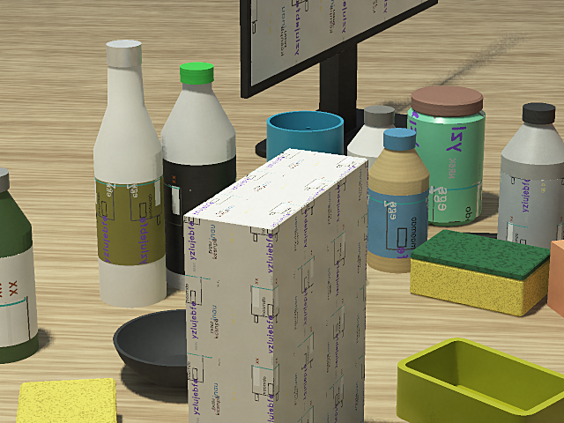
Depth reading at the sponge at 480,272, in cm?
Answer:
129 centimeters
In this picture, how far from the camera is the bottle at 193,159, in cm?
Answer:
130 centimeters
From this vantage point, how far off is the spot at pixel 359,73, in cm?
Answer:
211 centimeters
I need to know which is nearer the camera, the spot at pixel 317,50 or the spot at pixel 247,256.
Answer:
the spot at pixel 247,256
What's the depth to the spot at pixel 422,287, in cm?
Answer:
132 centimeters
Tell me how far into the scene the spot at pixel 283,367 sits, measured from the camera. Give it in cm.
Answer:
91 centimeters
